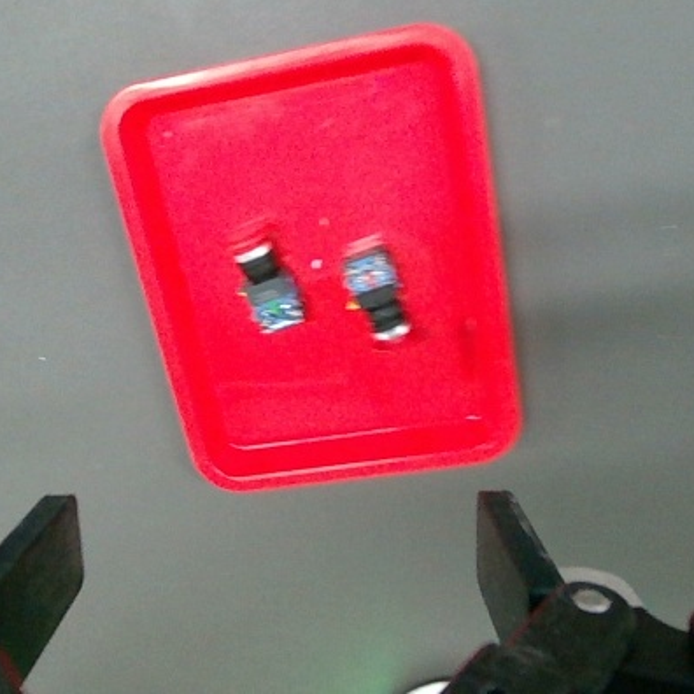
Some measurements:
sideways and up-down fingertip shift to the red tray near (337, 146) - right by 19 mm; up by 131 mm
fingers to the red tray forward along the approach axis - 348 mm
